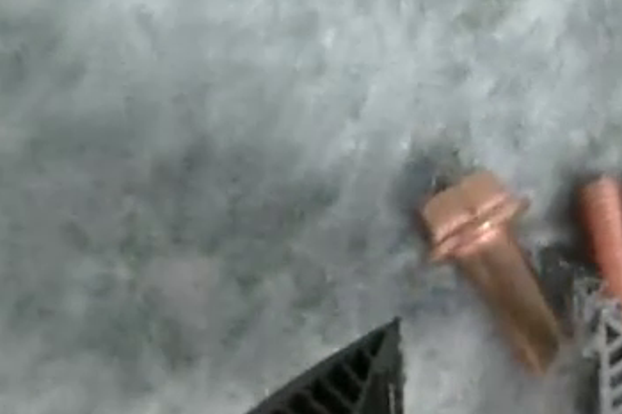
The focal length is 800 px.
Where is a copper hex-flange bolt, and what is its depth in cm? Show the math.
Location: (466, 217)
Endpoints: (444, 190), (555, 317)
Apparent size = sqrt((555 - 444)^2 + (317 - 190)^2) = 169 px
Real size: about 3.1 cm
Distance = focal length * real size / apparent size = 800 * 3.1 / 169 = 14.7 cm
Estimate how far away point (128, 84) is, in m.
0.145
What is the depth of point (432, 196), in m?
0.149
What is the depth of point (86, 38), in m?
0.145
